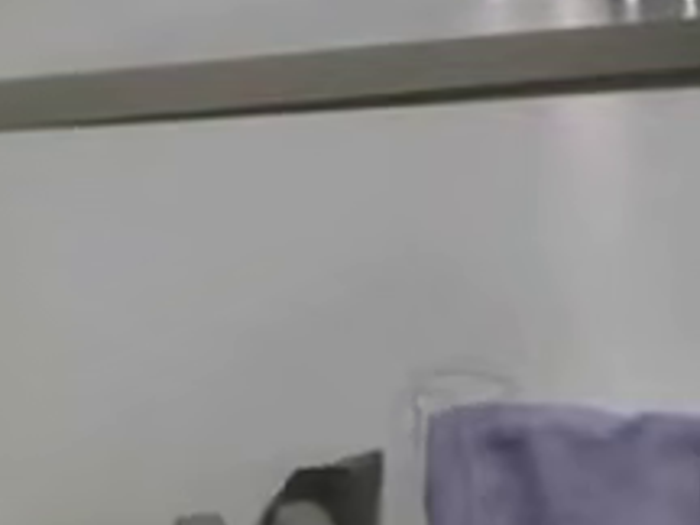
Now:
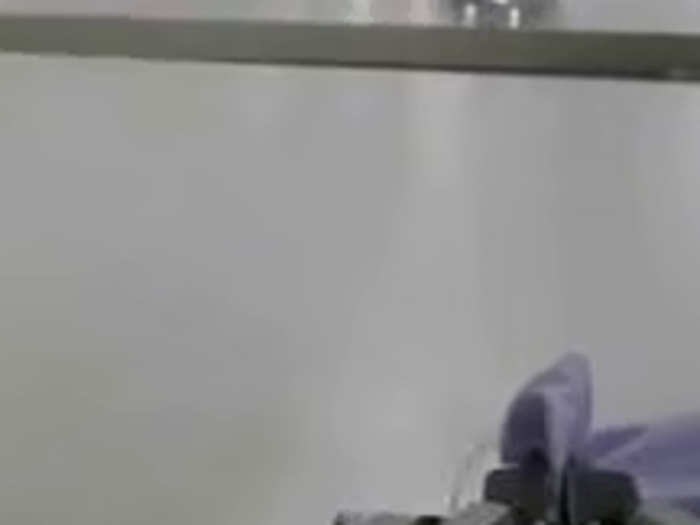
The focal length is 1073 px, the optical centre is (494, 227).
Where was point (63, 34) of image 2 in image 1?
[126, 90]
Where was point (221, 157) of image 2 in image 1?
[284, 262]
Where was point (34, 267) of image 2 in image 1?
out of view
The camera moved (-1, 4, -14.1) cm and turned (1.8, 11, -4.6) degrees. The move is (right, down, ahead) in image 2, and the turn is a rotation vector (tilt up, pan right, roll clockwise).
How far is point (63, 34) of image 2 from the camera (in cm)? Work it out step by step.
Same point in image 1: (126, 90)
Lens distortion: small
Corrected for the turn = (126, 90) rotated by (-1.8, -11, 4.6) degrees = (-109, 73)
Parallax in x = -109 - 63 = -172 px
Pixels from centre = -109 - 494 = -603 px
Depth = (focal length · move right - pixels from centre · move ahead) / parallax = (1073 · (-1) - (-603) · (-14.1)) / (-172) = (-1073 - 8502.3) / (-172) = -9575.3 / (-172) = 55.7 cm
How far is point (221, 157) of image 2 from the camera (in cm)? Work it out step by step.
Same point in image 1: (284, 262)
Lens distortion: small
Corrected for the turn = (284, 262) rotated by (-1.8, -11, 4.6) degrees = (55, 272)
Parallax in x = 55 - 221 = -166 px
Pixels from centre = 55 - 494 = -439 px
Depth = (focal length · move right - pixels from centre · move ahead) / parallax = (1073 · (-1) - (-439) · (-14.1)) / (-166) = (-1073 - 6189.9) / (-166) = -7262.9 / (-166) = 43.8 cm
